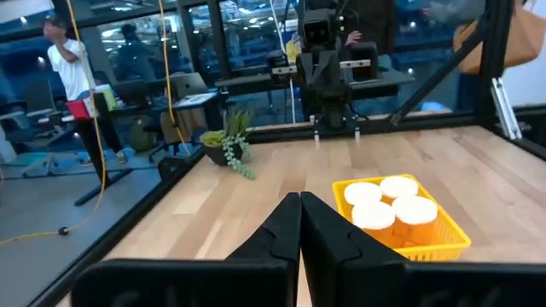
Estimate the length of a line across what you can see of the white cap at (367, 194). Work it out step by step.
Physical size ~ 4.7 cm
Edge pixels: (344, 194), (381, 194)
Size in the image = 381 - 344 = 37 px
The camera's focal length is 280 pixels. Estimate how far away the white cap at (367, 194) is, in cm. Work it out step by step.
Distance from the camera = focal length * physical size / size in the image = 280 * 4.7 / 37 = 35.6 cm
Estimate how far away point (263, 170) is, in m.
0.628
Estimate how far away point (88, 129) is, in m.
2.585
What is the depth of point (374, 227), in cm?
29.6
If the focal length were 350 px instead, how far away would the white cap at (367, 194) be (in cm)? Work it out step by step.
Distance from the camera = focal length * physical size / size in the image = 350 * 4.7 / 37 = 44.5 cm
